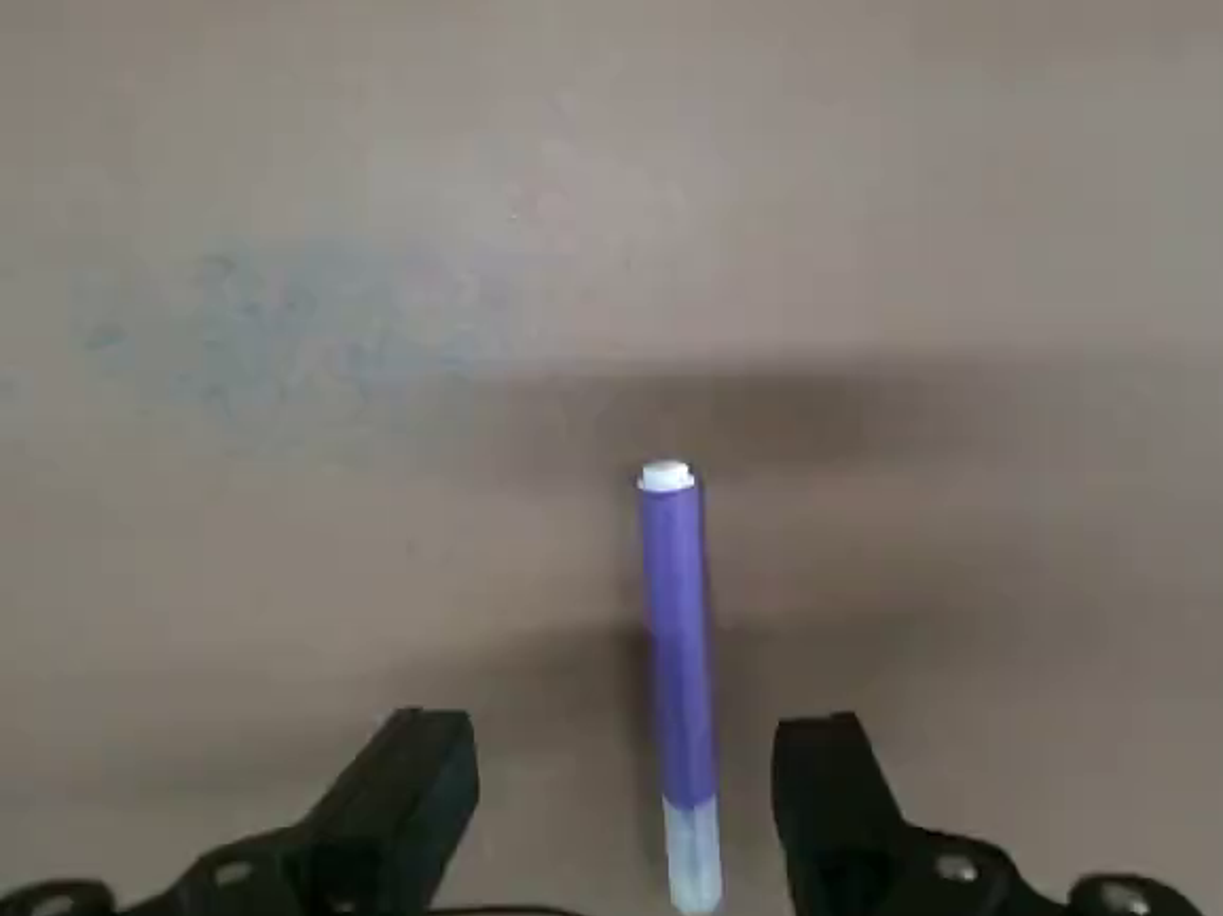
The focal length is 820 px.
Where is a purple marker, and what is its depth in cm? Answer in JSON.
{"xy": [673, 686], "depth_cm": 22.6}
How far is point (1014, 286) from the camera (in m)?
0.214
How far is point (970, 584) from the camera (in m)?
0.229
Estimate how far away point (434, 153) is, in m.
0.207
